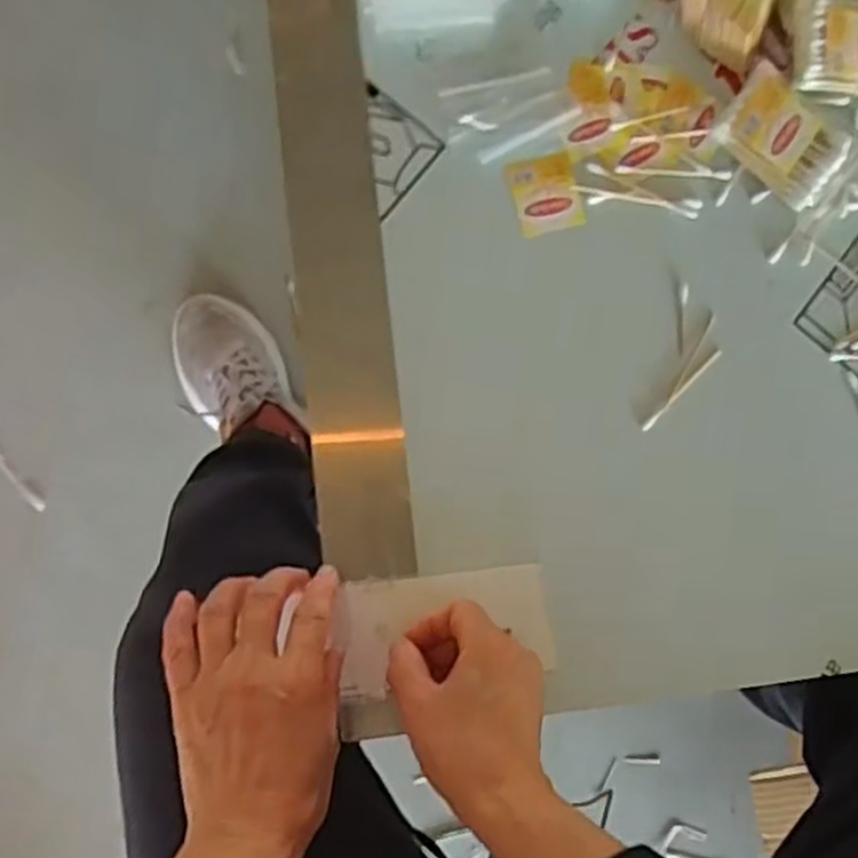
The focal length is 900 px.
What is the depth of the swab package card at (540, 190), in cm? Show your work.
Endpoints: (537, 157), (557, 231)
Real span ≈ 4.5 cm
Apparent span = √((557 − 537)² + (231 − 157)²) = 77 px
Depth = focal length × real span ÷ apparent span = 900 × 4.5 ÷ 77 = 52.6 cm
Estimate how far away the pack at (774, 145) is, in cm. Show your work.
Endpoints: (736, 98), (831, 179)
Real span ≈ 7.5 cm
Apparent span = √((831 − 736)² + (179 − 98)²) = 125 px
Depth = focal length × real span ÷ apparent span = 900 × 7.5 ÷ 125 = 54.0 cm
